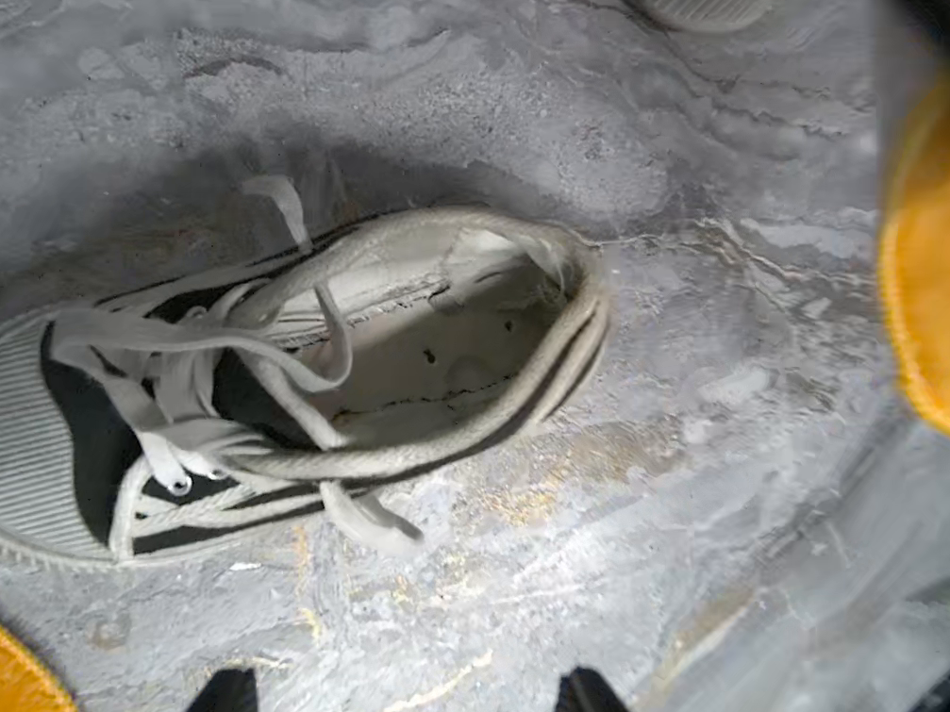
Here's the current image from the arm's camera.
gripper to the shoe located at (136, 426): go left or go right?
Left, as far as I can tell.
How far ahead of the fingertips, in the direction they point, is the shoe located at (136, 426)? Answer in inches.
Something like 3.6 in.
